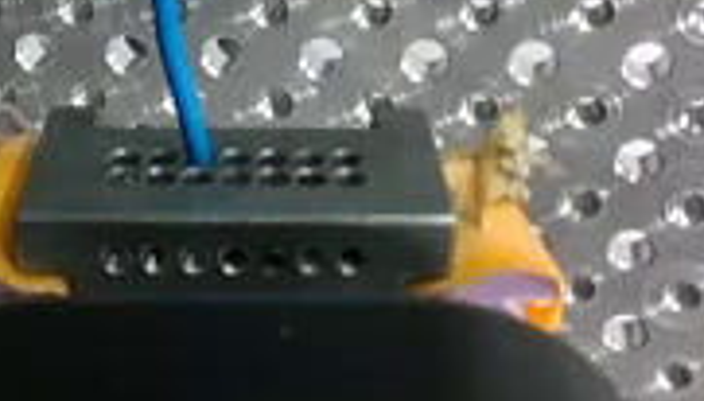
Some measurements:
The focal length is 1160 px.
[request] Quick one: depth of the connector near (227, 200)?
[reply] 11.6 centimetres
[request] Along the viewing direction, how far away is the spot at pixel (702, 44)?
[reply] 21.8 centimetres
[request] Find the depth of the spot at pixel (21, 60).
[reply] 23.8 centimetres
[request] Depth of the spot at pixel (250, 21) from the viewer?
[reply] 22.7 centimetres
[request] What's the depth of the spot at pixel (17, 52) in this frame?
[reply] 23.6 centimetres
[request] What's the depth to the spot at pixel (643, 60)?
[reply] 22.1 centimetres
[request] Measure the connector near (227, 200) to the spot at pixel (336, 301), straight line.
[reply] 3.4 centimetres
